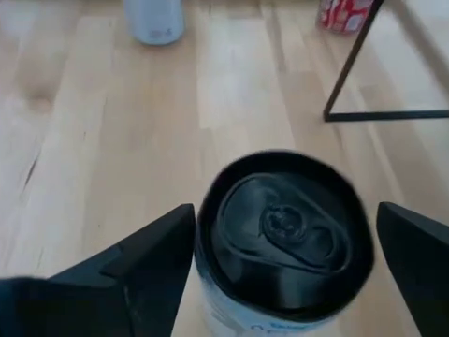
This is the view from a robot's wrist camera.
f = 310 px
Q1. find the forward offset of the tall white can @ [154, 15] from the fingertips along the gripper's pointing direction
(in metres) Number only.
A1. 0.267

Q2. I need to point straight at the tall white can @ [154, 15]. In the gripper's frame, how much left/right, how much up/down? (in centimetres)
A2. left: 11.9, up: 9.6

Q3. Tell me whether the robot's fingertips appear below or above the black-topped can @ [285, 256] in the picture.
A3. above

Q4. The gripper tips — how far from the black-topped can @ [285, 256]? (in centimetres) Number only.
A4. 2.2

